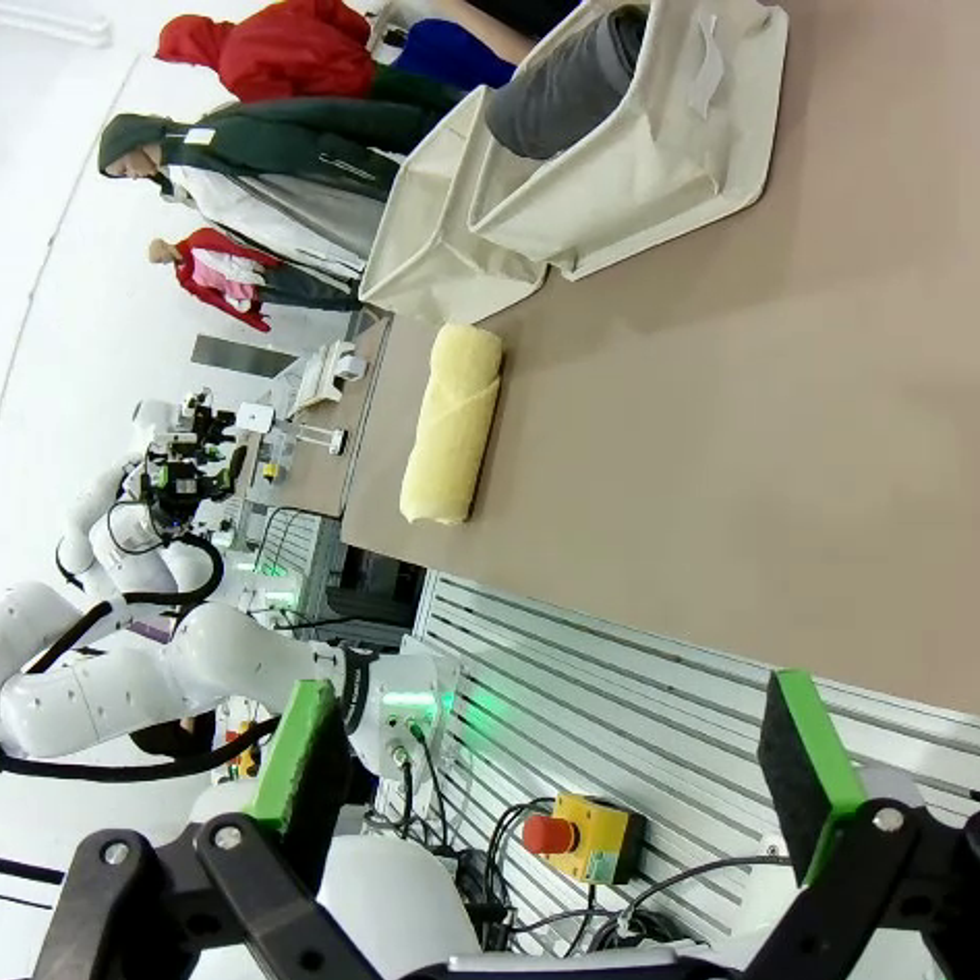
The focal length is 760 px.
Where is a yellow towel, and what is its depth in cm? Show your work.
Position in the image: (440, 481)
Edge pixels: (431, 519), (474, 329)
Size in pixels = √((474 - 431)² + (519 - 329)²) = 195 px
True size ≈ 21.0 cm
Depth = focal length × true size / size in pixels = 760 × 21.0 / 195 = 81.8 cm
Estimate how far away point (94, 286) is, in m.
3.943
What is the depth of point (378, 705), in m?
1.027
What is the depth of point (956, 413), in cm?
34.8
